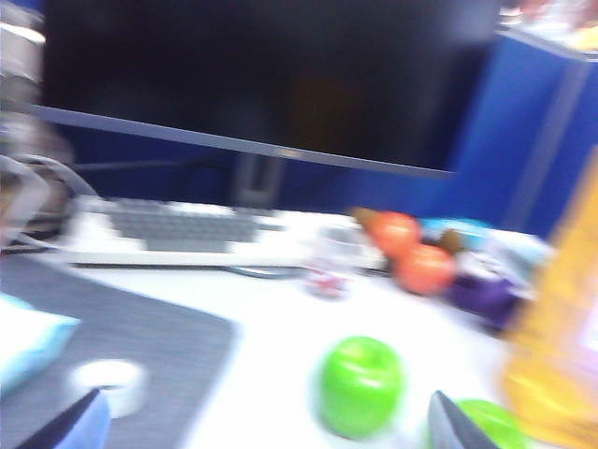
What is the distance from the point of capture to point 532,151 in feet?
3.206

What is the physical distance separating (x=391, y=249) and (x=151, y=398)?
431 millimetres

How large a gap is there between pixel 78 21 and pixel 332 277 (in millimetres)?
406

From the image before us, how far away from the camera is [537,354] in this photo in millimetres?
397

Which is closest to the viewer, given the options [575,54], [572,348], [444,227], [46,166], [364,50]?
[572,348]

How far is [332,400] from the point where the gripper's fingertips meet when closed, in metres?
0.263

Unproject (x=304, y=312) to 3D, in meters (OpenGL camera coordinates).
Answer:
(-0.004, -0.109, -0.527)

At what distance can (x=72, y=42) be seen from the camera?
43.9 centimetres

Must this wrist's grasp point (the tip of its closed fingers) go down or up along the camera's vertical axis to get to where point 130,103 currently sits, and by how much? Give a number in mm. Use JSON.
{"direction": "up", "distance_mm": 177}

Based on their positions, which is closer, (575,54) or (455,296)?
(455,296)

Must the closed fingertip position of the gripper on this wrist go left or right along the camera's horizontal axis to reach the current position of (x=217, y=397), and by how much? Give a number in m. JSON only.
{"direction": "left", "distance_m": 0.068}

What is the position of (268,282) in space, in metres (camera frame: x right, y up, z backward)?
(-0.053, -0.078, -0.585)

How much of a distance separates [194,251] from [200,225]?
0.053 m

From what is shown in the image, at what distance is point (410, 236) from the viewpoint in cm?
65.9

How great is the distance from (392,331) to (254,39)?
0.398m

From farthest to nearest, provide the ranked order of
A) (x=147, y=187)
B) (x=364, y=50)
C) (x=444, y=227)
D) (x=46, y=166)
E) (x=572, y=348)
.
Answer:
1. (x=444, y=227)
2. (x=147, y=187)
3. (x=364, y=50)
4. (x=46, y=166)
5. (x=572, y=348)

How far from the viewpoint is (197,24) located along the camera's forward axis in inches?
18.98

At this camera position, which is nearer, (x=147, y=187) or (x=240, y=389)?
(x=240, y=389)

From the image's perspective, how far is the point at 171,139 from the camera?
0.518 metres

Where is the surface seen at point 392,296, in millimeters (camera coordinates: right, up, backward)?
(127, -104, -628)

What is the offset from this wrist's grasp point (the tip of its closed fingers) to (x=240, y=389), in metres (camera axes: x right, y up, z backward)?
(-0.050, -0.109, -0.286)

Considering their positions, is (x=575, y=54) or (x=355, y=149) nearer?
(x=355, y=149)

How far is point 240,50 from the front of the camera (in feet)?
1.688

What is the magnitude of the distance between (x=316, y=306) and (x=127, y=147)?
374 millimetres

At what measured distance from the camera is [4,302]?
0.325 meters

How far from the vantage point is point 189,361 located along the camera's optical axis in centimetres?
36.4

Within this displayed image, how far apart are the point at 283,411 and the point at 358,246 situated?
346 millimetres
